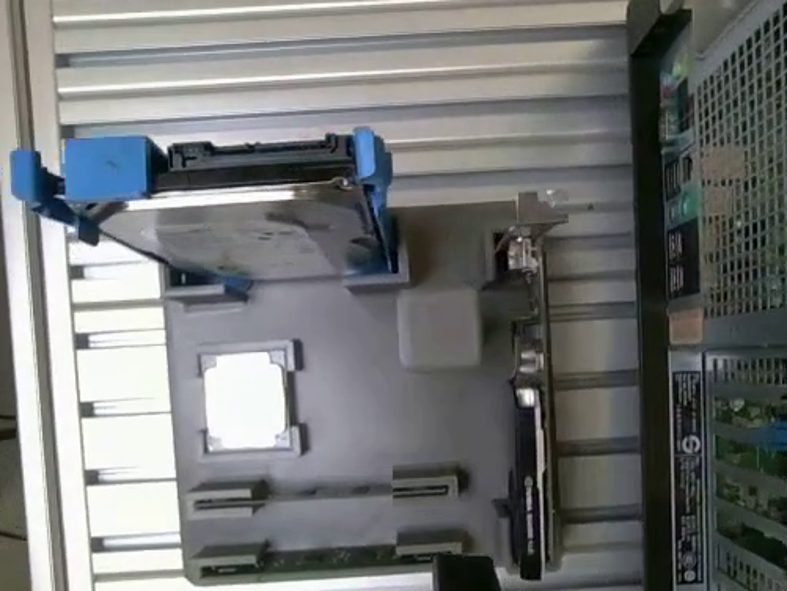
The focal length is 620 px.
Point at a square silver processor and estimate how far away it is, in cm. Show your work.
Location: (248, 401)
Edge pixels: (247, 350), (253, 452)
Apparent span = √((253 − 247)² + (452 − 350)²) = 102 px
Actual span ≈ 5.6 cm
Distance from the camera = focal length × actual span ÷ apparent span = 620 × 5.6 ÷ 102 = 34.0 cm
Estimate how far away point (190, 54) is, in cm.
35.3
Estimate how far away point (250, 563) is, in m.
0.331
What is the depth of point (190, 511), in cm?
33.0
